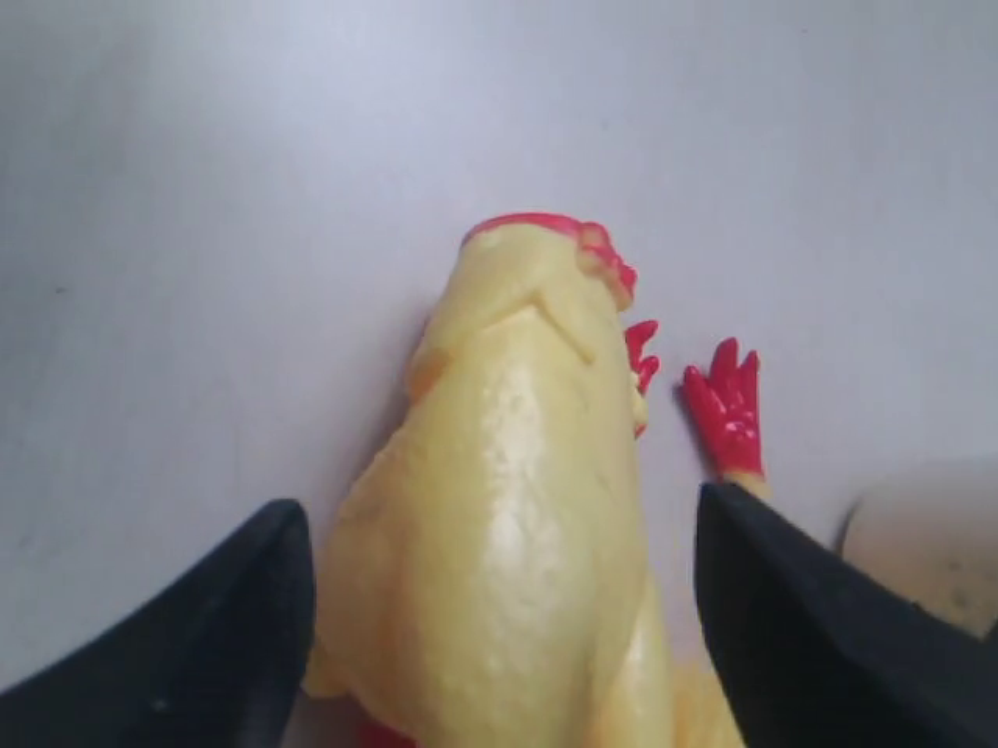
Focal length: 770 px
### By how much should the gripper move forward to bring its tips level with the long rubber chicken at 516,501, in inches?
0.4 in.

